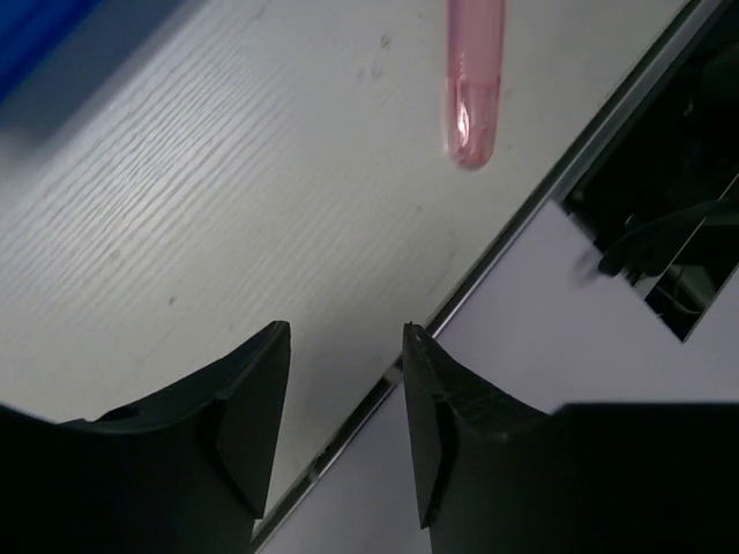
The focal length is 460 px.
The blue divided bin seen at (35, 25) sits 159 millimetres from the gripper's fingertips.
